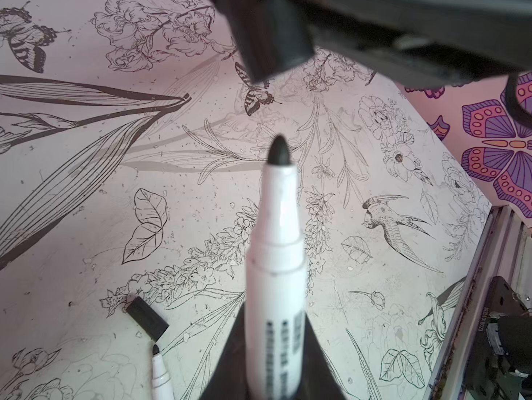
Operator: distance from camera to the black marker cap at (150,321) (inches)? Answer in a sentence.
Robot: It's 7.7 inches away.
